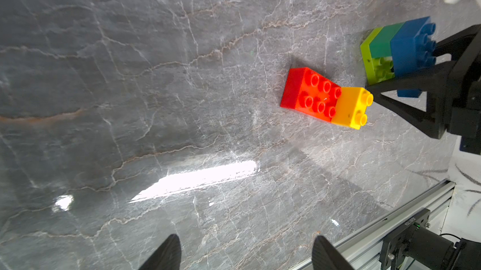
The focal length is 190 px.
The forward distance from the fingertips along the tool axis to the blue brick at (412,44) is 13.4 centimeters.
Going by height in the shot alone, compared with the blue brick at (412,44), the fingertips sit lower.
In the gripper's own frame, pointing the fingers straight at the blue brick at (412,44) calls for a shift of 15.8 centimeters to the right and 8.2 centimeters up.
